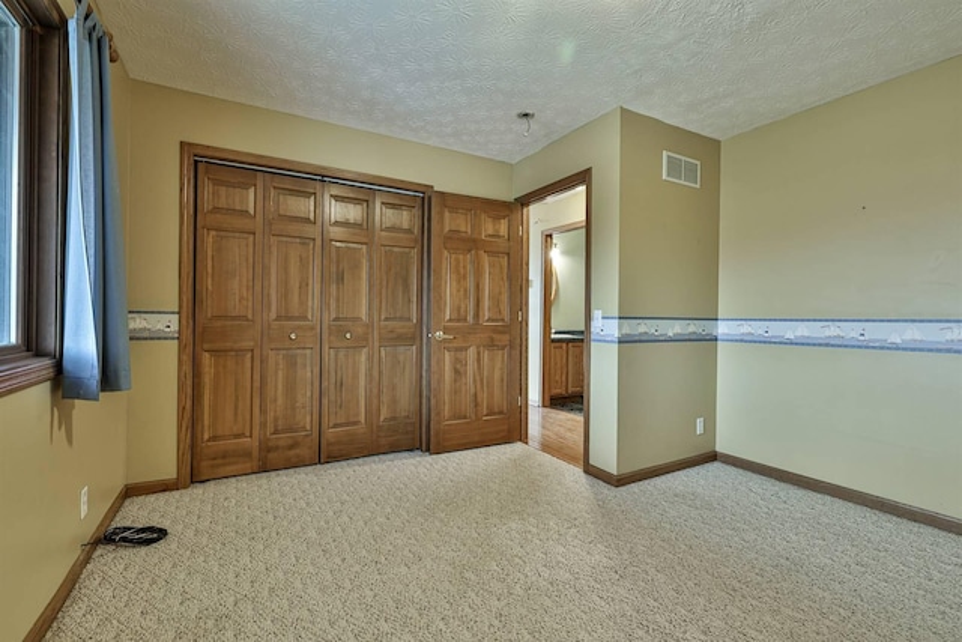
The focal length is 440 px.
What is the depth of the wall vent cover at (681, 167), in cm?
325.8
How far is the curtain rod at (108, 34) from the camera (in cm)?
221.0
